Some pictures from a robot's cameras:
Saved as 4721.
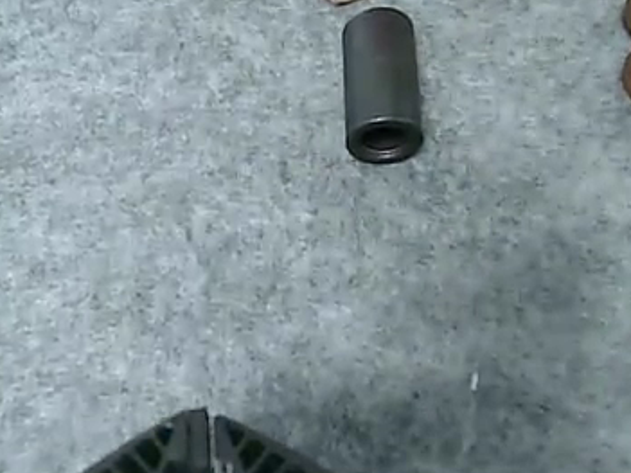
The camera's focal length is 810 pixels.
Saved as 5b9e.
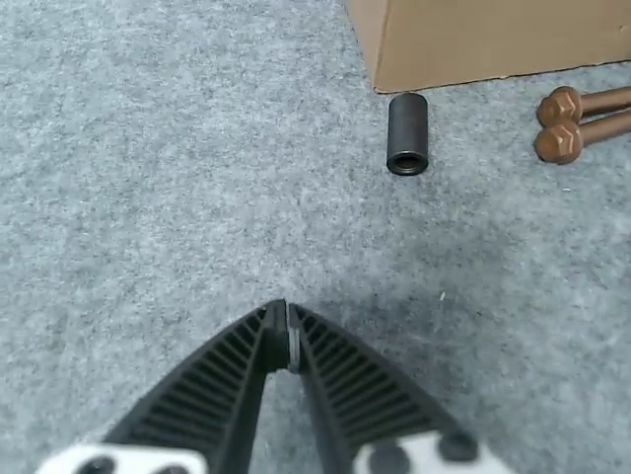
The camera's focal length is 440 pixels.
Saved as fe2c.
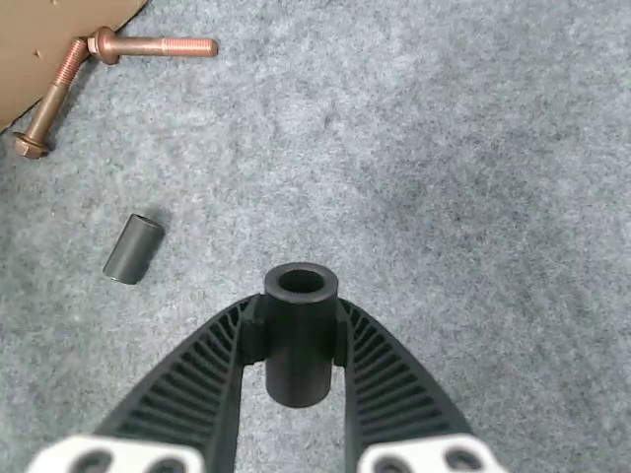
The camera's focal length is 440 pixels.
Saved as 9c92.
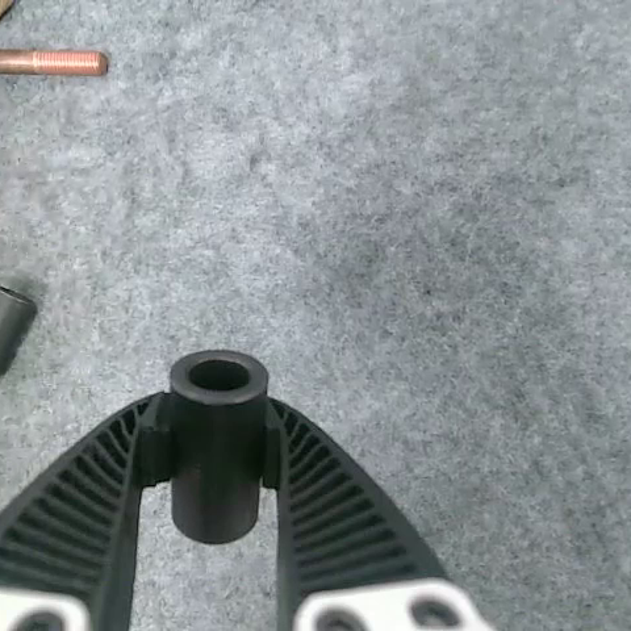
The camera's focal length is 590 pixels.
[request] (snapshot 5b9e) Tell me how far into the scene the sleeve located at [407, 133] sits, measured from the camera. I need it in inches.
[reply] About 7.7 in.
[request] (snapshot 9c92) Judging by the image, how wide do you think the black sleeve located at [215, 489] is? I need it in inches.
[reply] About 0.8 in.
